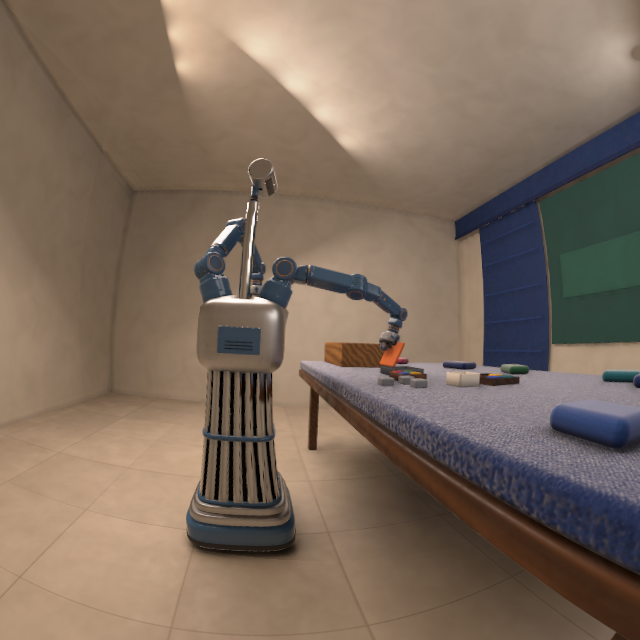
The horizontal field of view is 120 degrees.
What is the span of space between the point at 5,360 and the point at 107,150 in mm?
2721

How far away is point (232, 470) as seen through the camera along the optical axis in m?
1.098

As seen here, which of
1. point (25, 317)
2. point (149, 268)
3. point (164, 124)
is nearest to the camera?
point (25, 317)

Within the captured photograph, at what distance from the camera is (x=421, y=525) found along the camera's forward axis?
1221 millimetres

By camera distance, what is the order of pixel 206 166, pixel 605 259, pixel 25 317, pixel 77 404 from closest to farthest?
1. pixel 25 317
2. pixel 605 259
3. pixel 77 404
4. pixel 206 166

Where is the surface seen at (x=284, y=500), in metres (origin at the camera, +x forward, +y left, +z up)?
(1.135, 0.150, -0.762)

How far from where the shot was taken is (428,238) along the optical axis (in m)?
4.743

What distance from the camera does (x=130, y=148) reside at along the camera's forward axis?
2832mm

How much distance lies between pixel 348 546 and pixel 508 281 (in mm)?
3796

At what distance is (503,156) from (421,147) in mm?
1014

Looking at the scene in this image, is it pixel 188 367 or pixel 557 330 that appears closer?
pixel 557 330

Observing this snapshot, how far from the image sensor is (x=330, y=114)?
8.325 feet

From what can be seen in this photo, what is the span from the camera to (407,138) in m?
2.813

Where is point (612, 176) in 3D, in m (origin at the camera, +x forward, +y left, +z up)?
(1.811, -2.920, 1.432)

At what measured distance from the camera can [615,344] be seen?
1.967 meters

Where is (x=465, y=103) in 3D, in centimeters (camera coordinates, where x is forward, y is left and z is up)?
(210.6, -133.9, 199.3)

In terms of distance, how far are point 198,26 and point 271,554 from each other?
3210mm

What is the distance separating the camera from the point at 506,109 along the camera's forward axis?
2.027 metres

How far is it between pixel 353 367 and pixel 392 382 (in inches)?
35.00

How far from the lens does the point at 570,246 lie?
8.256 feet

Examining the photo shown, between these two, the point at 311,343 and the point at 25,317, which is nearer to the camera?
the point at 25,317

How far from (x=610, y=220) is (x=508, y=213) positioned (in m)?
1.722
